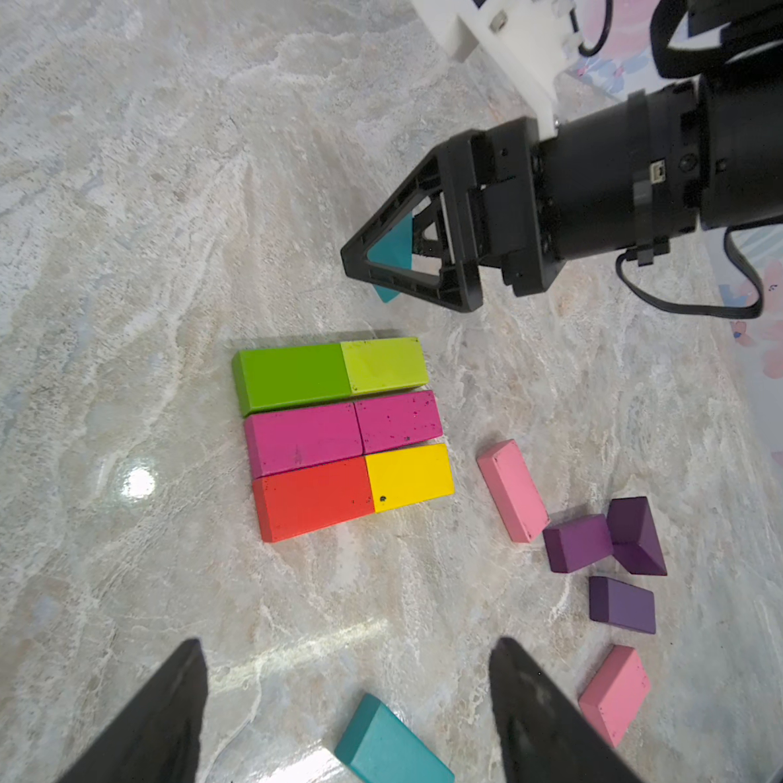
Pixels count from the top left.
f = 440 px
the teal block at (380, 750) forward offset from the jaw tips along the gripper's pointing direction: 6 centimetres
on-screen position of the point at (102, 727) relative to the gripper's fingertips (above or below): below
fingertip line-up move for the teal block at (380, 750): right: 1 centimetre, then down: 15 centimetres
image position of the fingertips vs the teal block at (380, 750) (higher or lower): higher
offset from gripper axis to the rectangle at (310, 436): left: 2 centimetres, down: 3 centimetres
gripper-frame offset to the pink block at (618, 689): right: 18 centimetres, down: 21 centimetres, forward: 13 centimetres
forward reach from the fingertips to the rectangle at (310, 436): 14 centimetres
